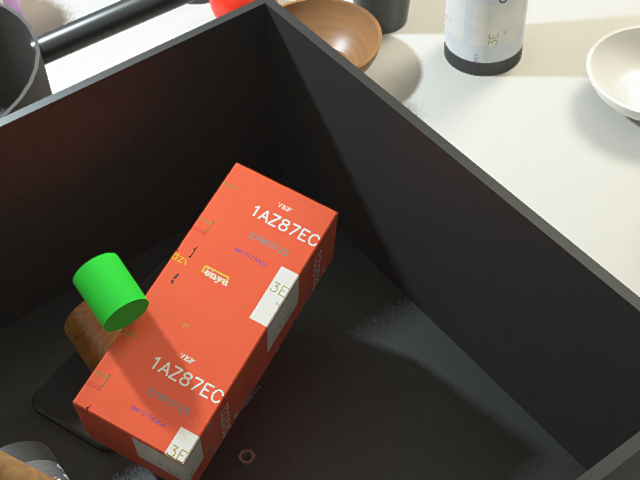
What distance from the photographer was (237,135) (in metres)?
0.798

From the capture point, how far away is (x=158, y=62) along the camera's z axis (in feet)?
2.327

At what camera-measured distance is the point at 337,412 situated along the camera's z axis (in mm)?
711

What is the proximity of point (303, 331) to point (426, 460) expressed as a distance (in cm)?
13.1

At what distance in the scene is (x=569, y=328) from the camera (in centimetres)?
61.0

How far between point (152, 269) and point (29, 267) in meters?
0.093

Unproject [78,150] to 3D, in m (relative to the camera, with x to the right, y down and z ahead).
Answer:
(-0.160, -0.059, 0.713)

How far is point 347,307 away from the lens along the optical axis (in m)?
0.769

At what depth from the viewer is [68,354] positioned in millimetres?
752

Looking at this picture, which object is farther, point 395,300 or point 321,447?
point 395,300

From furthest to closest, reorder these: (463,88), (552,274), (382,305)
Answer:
(463,88), (382,305), (552,274)

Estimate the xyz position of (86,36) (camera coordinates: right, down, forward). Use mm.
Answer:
(-176, -153, 812)

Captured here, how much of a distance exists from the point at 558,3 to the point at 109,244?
1.587ft

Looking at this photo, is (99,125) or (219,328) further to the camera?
(99,125)

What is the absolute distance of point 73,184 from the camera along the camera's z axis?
0.729 meters

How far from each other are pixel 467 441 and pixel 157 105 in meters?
0.303

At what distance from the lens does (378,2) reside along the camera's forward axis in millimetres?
948
